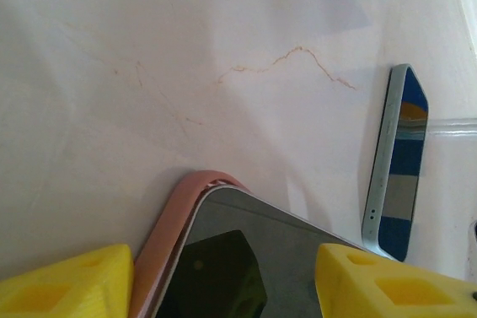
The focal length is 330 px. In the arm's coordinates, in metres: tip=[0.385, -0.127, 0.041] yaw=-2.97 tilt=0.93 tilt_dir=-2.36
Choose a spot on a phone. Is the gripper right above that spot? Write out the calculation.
Phone: pixel (386, 226)
Where the gripper would land: (187, 249)
Error right in the image ≈ 0.177 m
Error up in the image ≈ -0.025 m (measured parallel to the ground, though from here the point appears above the landing spot)
Image right, in the arm's axes = (cos(yaw), sin(yaw)) = (cos(-2.97), sin(-2.97)) = (-0.985, -0.171)
Image up, in the arm's axes = (-sin(yaw), cos(yaw)) = (0.171, -0.985)
Move = error right × image right + error up × image up = 0.177 × (-0.985, -0.171) + (-0.025) × (0.171, -0.985) = (-0.179, -0.006) m
Target = tip + move = (0.385, -0.127) + (-0.179, -0.006) = (0.206, -0.133) m
Distance to move = √((-0.179)² + (-0.006)²) = 0.179 m
Lined up (within 0.02 m)? 0.179 ≥ 0.02, so no
